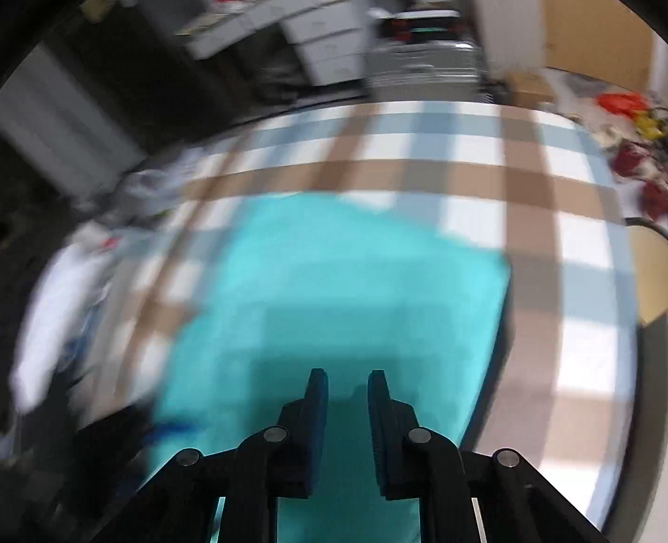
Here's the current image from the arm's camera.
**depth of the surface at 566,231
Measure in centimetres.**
roughly 22.4 centimetres

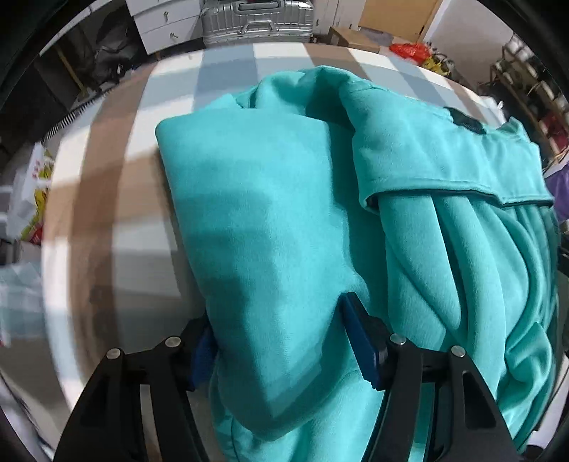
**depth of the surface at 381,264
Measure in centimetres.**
roughly 11.9 centimetres

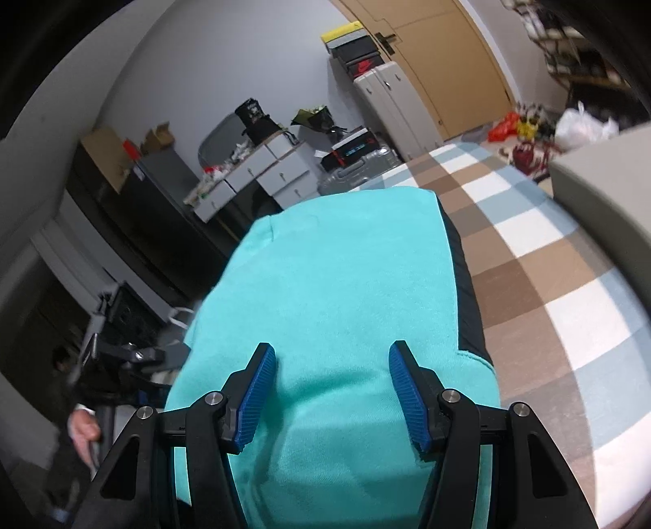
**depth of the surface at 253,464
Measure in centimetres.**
roughly 9.8 centimetres

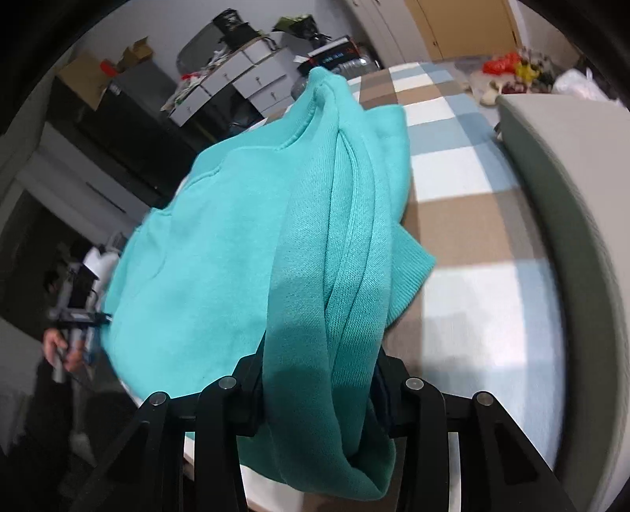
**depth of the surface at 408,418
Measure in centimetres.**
roughly 6.2 centimetres

